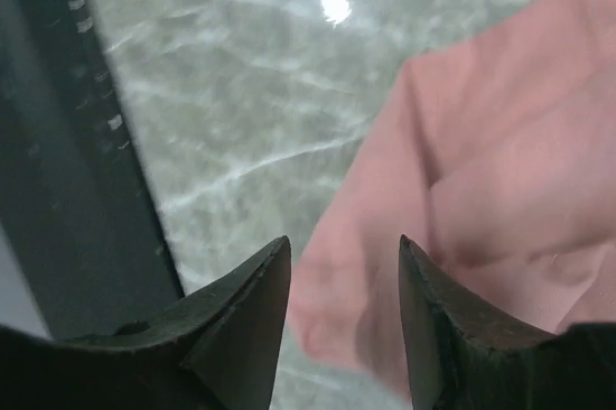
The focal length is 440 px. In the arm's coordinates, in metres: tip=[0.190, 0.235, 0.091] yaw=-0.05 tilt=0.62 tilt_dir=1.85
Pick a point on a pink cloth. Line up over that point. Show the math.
Pink cloth: at (524, 145)
Spot straight below the gripper: (376, 198)
Gap right in the image ≈ 0.061 m
Gap up in the image ≈ 0.029 m
Image right, in the arm's axes = (cos(yaw), sin(yaw)) = (cos(-0.05), sin(-0.05)) = (0.999, -0.050)
Image up, in the arm's axes = (-sin(yaw), cos(yaw)) = (0.050, 0.999)
Move = gap right × image right + gap up × image up = 0.061 × (0.999, -0.050) + 0.029 × (0.050, 0.999) = (0.062, 0.026) m
Goal = tip + move = (0.190, 0.235) + (0.062, 0.026) = (0.252, 0.261) m
Length of the move = √(0.062² + 0.026²) = 0.067 m
Lined up before the move (within 0.02 m)? 0.067 ≥ 0.02, so no
